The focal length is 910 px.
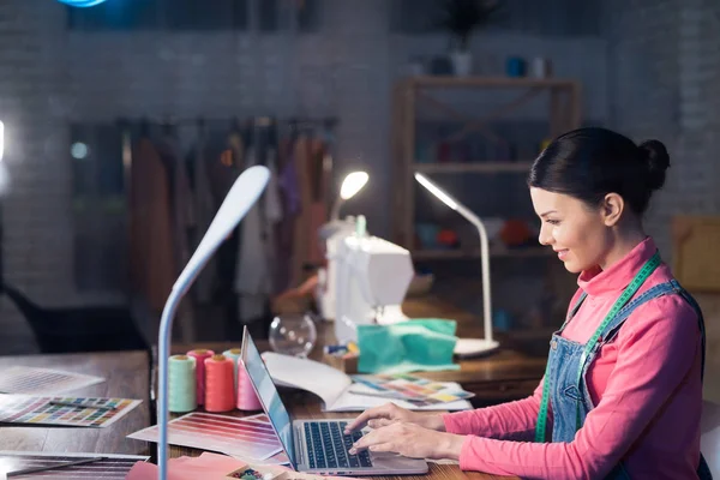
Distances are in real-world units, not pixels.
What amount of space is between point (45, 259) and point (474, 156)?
8.07 ft

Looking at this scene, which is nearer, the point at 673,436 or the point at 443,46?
the point at 673,436

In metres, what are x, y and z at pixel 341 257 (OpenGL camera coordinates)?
(-0.06, -0.06, -2.90)

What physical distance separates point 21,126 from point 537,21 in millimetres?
3007

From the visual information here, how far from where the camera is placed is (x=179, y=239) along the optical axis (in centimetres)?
498

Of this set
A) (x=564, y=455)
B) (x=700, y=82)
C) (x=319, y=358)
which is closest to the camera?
(x=564, y=455)

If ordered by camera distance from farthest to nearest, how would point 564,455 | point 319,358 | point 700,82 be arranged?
point 700,82
point 319,358
point 564,455

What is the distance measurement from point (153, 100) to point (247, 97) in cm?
53

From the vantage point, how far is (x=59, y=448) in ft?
5.79

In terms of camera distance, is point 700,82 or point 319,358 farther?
point 700,82

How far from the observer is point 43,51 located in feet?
16.2

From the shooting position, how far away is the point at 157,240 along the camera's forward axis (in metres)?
4.94

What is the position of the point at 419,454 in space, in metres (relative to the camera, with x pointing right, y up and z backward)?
(0.10, -0.37, -1.55)

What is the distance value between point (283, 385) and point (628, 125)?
12.6 ft

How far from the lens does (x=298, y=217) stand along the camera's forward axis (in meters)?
5.00

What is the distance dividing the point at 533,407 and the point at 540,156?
53 cm

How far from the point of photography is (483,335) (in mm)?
2879

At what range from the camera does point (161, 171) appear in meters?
4.92

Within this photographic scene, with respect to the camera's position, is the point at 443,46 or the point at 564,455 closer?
the point at 564,455

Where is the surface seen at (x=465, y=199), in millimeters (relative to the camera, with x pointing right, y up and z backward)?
(634, 243, -5473)

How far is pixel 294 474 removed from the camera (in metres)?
1.55

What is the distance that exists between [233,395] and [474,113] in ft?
11.9

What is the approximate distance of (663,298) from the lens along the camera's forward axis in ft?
5.01
